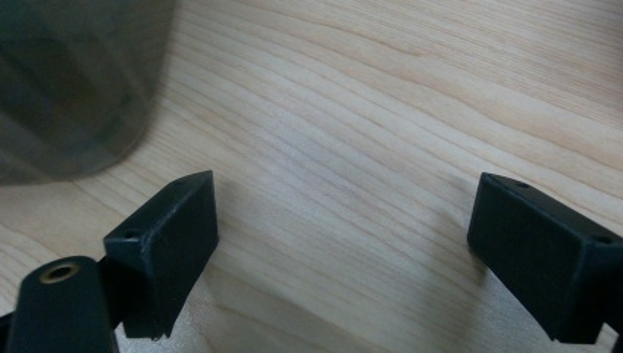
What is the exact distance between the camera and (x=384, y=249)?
99 millimetres

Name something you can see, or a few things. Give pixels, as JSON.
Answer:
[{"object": "container", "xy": [72, 88]}]

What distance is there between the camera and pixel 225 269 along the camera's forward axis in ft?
0.32

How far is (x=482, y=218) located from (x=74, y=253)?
0.398 ft

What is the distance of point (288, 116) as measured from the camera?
0.12 metres

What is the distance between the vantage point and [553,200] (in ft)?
0.24

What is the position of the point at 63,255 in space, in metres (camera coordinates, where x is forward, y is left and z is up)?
(0.099, 0.077, -0.025)

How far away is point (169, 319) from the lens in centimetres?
6.6

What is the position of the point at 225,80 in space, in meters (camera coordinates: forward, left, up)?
(0.132, 0.035, 0.040)

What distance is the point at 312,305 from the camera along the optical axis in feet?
0.30

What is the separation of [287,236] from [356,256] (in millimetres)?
22

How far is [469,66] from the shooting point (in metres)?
0.14

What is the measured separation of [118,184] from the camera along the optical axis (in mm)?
111

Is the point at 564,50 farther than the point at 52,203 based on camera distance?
Yes

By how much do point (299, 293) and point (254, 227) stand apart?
2.5cm

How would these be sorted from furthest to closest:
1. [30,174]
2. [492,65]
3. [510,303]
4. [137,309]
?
[492,65] → [30,174] → [510,303] → [137,309]

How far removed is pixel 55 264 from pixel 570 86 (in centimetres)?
17.8
